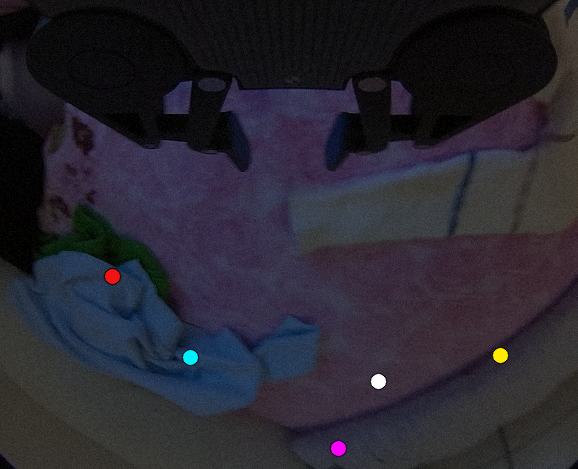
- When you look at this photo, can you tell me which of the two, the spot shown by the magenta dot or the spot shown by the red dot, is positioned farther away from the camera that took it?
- The spot shown by the magenta dot
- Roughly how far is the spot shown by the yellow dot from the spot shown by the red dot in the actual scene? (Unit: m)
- 0.842 m
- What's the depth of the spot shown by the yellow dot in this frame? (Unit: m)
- 0.466 m
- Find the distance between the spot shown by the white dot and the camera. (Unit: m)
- 0.525 m
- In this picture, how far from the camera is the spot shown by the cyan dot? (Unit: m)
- 0.392 m
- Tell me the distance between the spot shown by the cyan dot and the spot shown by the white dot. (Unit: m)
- 0.418 m
